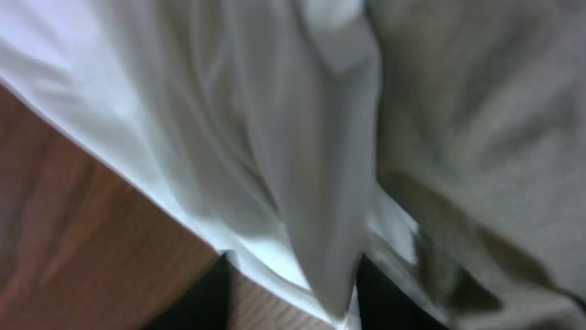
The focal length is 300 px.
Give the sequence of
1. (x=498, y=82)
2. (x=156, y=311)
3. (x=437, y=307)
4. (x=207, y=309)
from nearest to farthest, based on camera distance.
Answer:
1. (x=207, y=309)
2. (x=498, y=82)
3. (x=437, y=307)
4. (x=156, y=311)

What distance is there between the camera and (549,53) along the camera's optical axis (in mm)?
108

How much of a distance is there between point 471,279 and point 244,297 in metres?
0.107

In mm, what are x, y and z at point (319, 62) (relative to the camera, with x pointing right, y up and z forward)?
(12, 43, 126)

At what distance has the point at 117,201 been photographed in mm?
147

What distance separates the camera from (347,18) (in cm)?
11.9

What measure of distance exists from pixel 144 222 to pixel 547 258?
0.183m

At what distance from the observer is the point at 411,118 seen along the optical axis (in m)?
0.124

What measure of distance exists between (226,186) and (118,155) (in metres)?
0.056

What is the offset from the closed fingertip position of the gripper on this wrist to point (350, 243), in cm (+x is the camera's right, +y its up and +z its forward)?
(2.7, 0.0, 3.7)

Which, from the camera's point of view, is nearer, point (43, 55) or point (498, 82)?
point (498, 82)

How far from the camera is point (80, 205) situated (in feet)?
0.491

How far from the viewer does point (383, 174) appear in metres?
0.132

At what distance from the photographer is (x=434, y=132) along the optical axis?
4.78 inches

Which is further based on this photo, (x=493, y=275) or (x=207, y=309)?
(x=493, y=275)

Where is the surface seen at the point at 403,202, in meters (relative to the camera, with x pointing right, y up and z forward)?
(0.051, -0.017, 0.134)

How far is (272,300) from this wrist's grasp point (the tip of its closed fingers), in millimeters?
65

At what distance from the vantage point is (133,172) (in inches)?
5.71

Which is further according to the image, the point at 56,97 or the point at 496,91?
the point at 56,97

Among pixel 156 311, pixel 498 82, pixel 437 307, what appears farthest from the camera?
pixel 156 311

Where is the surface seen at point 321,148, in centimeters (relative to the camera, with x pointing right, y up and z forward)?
(1.4, 0.7, 13.0)

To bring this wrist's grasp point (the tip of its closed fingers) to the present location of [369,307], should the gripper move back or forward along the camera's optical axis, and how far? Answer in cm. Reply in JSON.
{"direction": "back", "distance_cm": 2.6}

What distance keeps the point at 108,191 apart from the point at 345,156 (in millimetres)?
117

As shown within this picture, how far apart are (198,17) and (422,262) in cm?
14.7

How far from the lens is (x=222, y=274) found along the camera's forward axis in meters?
0.075

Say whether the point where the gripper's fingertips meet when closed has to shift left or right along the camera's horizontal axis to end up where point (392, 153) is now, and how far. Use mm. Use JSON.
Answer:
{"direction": "right", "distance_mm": 45}

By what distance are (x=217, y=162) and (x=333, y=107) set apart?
6.0 centimetres
